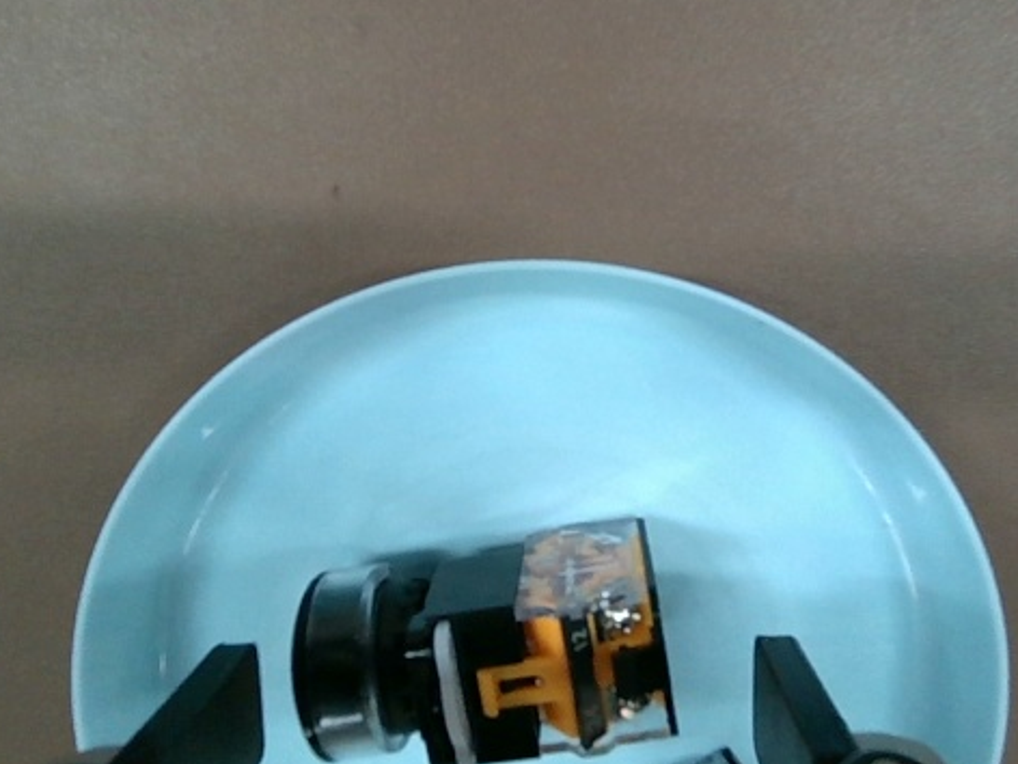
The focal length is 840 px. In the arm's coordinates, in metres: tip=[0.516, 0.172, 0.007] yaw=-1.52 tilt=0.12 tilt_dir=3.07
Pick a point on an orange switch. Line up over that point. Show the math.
Orange switch: at (520, 672)
Where the gripper would land: (512, 655)
Offset right in the picture ≈ 0.003 m
Offset up in the picture ≈ 0.009 m, after correcting for the viewing angle (in raw pixels, the point is below the landing spot)
Picture right, in the arm's axes = (cos(yaw), sin(yaw)) = (cos(-1.52), sin(-1.52)) = (0.051, -0.999)
Picture up, in the arm's axes = (-sin(yaw), cos(yaw)) = (0.999, 0.051)
Move = offset right · picture right + offset up · picture up = 0.003 · (0.051, -0.999) + 0.009 · (0.999, 0.051) = (0.009, -0.003) m
Target = tip + move = (0.516, 0.172) + (0.009, -0.003) = (0.525, 0.169) m
Distance to move = √(0.009² + (-0.003)²) = 0.009 m
Lined up before moving (within 0.02 m)? 0.009 < 0.02, so yes
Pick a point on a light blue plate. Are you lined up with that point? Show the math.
Light blue plate: at (516, 372)
Where the gripper would land: (512, 655)
Offset right in the picture ≈ 0.001 m
Offset up in the picture ≈ 0.053 m
Picture right, in the arm's axes = (cos(yaw), sin(yaw)) = (cos(-1.52), sin(-1.52)) = (0.051, -0.999)
Picture up, in the arm's axes = (-sin(yaw), cos(yaw)) = (0.999, 0.051)
Move = offset right · picture right + offset up · picture up = 0.001 · (0.051, -0.999) + 0.053 · (0.999, 0.051) = (0.053, 0.002) m
Target = tip + move = (0.516, 0.172) + (0.053, 0.002) = (0.569, 0.174) m
Distance to move = √(0.053² + 0.002²) = 0.053 m
Lined up (within 0.02 m)? 0.053 ≥ 0.02, so no
